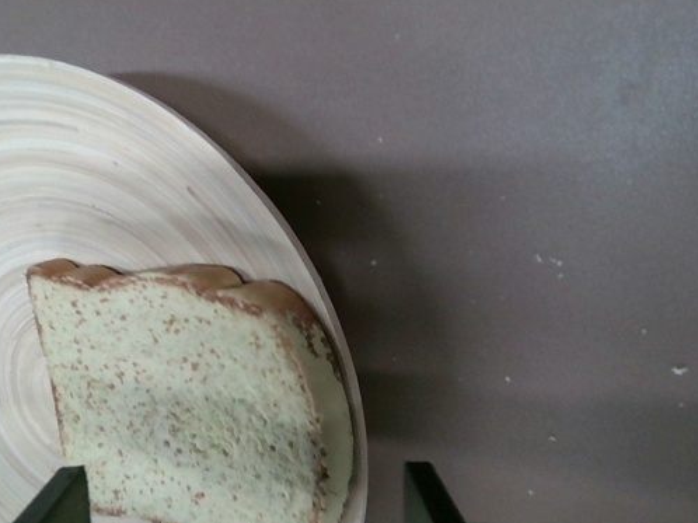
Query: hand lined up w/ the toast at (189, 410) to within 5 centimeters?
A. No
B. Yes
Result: B.
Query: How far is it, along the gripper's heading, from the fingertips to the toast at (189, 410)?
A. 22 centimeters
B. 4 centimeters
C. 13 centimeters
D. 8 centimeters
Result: B.
